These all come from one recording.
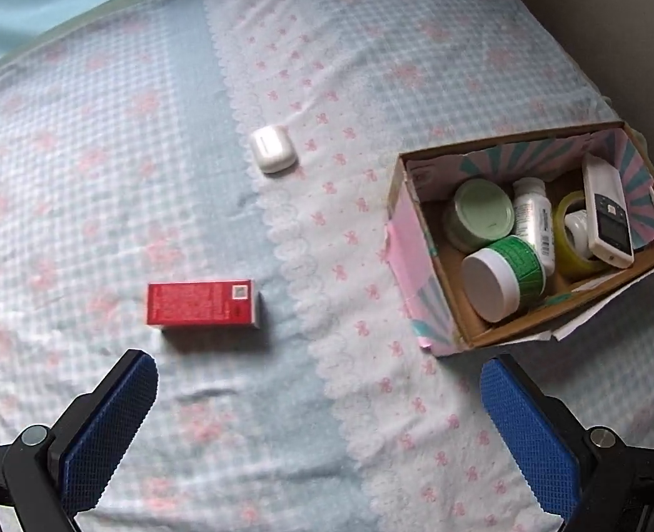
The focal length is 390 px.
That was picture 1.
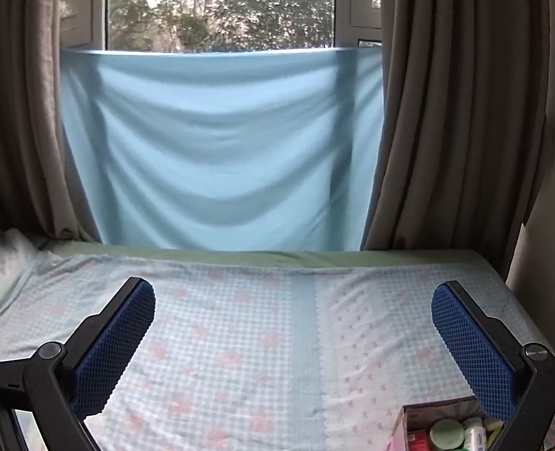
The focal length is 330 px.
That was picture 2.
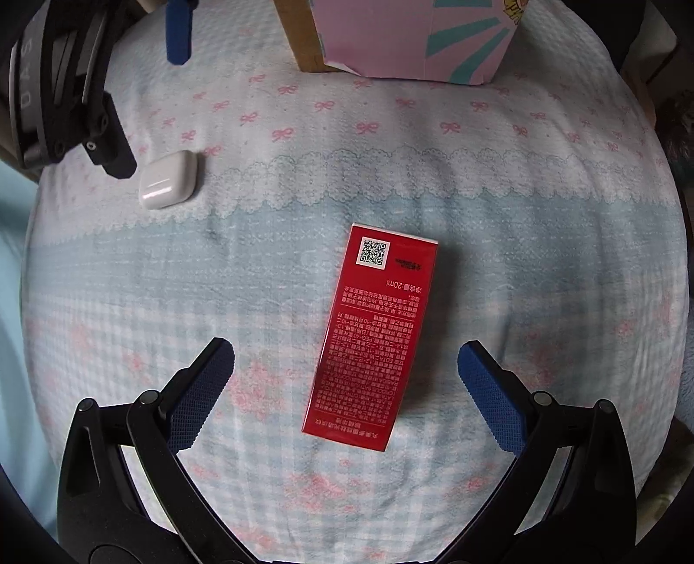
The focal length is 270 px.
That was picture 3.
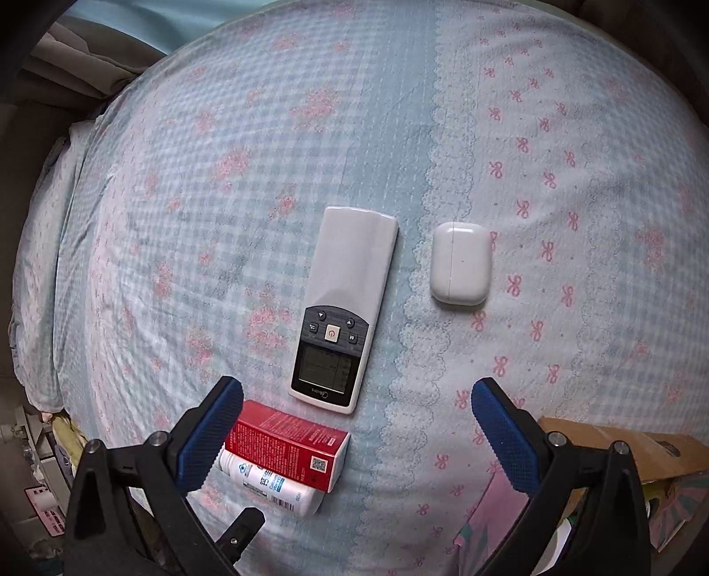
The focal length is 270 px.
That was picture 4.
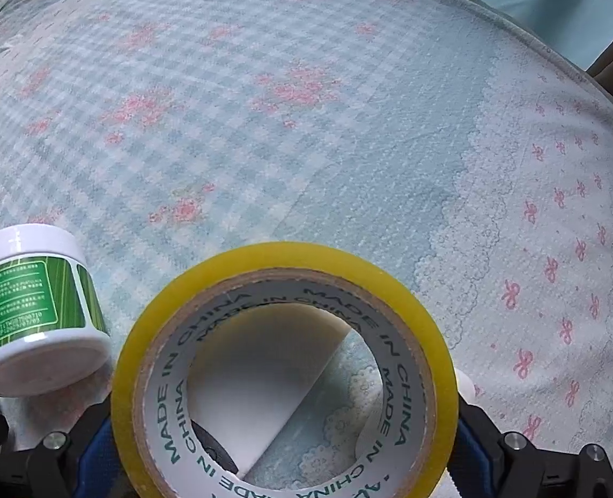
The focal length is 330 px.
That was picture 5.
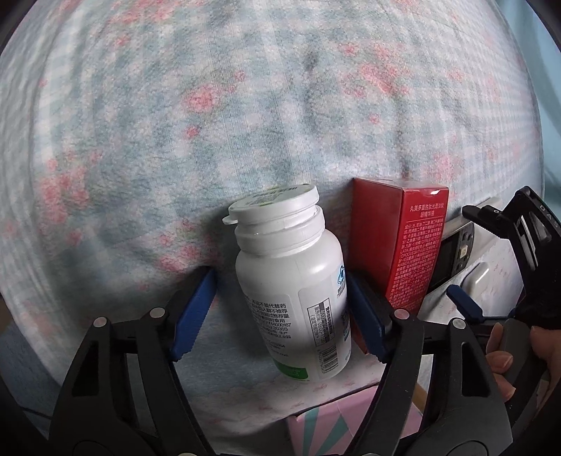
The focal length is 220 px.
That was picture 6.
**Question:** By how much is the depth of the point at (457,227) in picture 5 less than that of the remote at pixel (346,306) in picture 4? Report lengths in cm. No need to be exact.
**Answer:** 3

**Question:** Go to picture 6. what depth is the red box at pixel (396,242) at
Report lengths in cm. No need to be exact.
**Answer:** 8

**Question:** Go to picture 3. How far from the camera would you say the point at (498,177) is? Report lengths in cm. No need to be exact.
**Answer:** 15

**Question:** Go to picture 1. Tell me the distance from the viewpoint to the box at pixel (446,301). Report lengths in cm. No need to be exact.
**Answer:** 29

